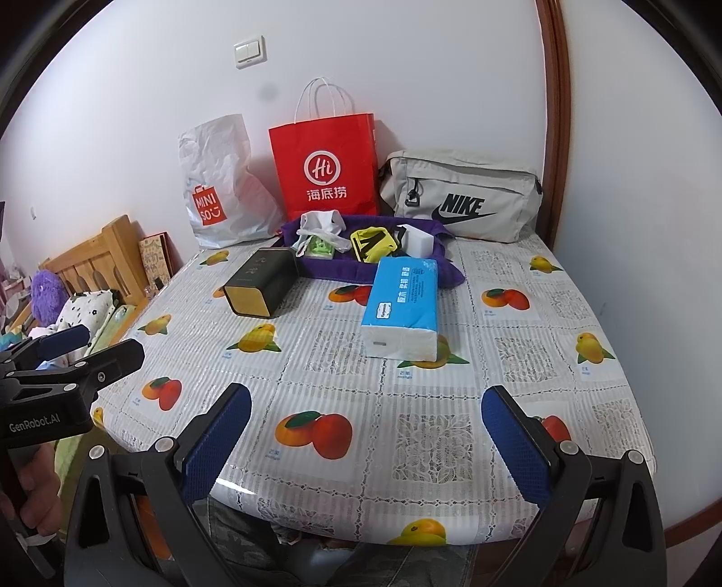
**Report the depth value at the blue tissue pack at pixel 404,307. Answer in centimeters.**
32.7 centimeters

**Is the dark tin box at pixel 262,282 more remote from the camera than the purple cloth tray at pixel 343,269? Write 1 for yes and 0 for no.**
0

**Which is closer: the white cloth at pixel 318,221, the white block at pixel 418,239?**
the white block

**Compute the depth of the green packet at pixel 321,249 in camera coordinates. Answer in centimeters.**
51.6 centimeters

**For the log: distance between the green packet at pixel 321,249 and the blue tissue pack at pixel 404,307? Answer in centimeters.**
25.6 centimeters

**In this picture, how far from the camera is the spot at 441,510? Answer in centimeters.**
19.5 centimeters

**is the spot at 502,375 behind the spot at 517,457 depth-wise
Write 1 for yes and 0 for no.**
1

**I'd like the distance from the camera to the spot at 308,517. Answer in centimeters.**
20.1 centimeters

